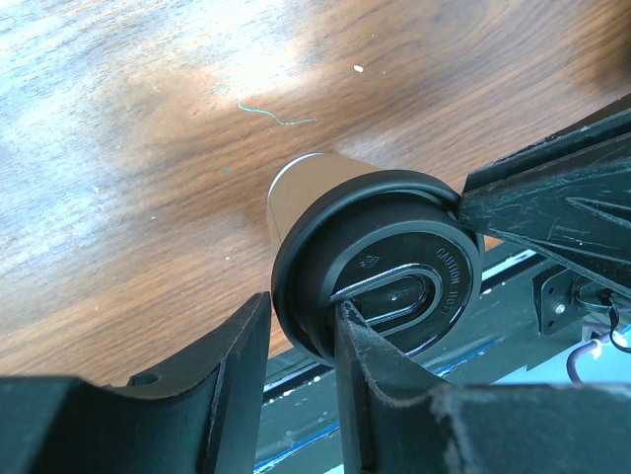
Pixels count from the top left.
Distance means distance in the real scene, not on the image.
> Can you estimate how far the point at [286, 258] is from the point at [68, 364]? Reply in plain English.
Going straight from the point at [68, 364] to the point at [286, 258] covers 0.182 m.
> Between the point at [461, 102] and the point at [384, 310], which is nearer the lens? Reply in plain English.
Looking at the point at [384, 310] and the point at [461, 102], what sits nearer the lens is the point at [384, 310].
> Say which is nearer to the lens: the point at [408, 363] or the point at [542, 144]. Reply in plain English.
Of the two, the point at [408, 363] and the point at [542, 144], the one nearest the camera is the point at [408, 363].
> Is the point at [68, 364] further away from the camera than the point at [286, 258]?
yes
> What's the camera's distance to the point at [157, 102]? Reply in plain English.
Along the camera's viewing axis, the point at [157, 102] is 0.185 m out.
